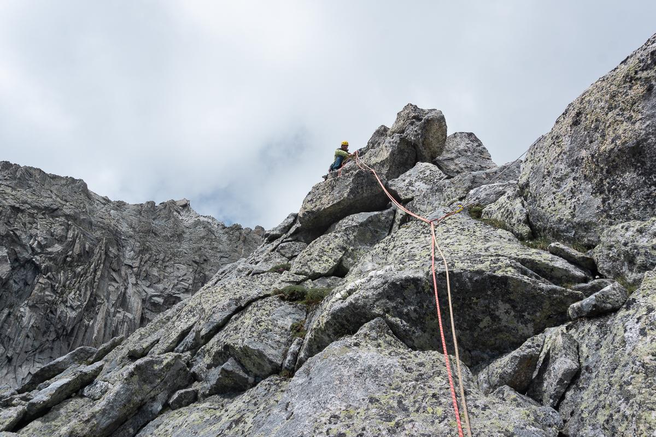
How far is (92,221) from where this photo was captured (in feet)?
238

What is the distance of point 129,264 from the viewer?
2891 inches

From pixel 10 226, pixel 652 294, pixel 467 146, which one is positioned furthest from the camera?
pixel 10 226

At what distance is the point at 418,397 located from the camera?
23.7 ft

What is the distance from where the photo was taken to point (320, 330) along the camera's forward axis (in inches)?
420

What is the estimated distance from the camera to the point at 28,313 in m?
56.4

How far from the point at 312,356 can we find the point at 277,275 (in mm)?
7011

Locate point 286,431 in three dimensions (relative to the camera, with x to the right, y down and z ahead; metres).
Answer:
(-0.77, 3.99, 7.31)

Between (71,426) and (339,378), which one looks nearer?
(339,378)

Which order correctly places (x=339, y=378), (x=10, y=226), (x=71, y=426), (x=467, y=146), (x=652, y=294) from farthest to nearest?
(x=10, y=226) > (x=467, y=146) > (x=71, y=426) > (x=339, y=378) > (x=652, y=294)

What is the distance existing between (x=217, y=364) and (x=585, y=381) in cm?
1030

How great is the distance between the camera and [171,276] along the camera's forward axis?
251 ft

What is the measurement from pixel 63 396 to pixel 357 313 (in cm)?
1285

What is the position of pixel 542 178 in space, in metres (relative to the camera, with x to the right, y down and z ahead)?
(6.35, -1.19, 11.54)

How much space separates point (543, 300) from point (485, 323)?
1326 mm

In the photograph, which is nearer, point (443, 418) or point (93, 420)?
point (443, 418)

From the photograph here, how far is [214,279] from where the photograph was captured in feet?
81.8

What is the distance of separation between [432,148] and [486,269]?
15.6 meters

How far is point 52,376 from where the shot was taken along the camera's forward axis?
2150cm

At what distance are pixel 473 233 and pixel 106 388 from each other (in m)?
14.7

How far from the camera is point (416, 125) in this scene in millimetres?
23250

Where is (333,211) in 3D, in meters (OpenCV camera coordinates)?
(0.29, -0.38, 19.94)

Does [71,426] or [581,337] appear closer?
[581,337]
